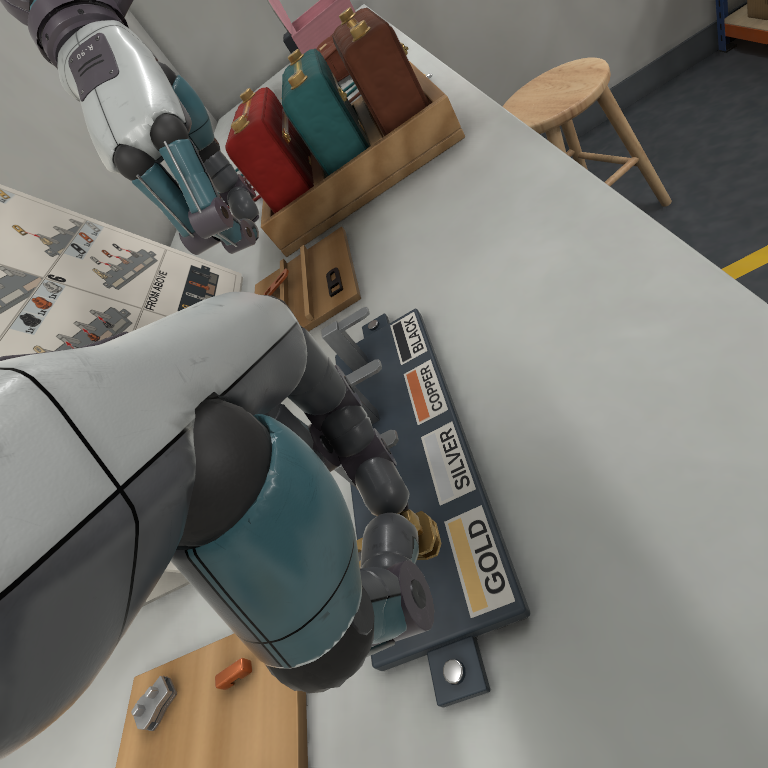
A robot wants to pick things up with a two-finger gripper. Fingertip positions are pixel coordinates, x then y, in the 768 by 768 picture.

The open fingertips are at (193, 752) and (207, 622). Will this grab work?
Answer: No

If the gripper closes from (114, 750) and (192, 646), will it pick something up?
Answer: Yes

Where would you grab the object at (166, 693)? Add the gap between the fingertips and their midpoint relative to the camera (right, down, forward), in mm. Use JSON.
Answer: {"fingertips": [[148, 678], [166, 732]], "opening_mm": 41, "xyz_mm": [-133, 187, 281]}

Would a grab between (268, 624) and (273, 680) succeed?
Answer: No

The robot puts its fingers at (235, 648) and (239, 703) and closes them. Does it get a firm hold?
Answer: Yes

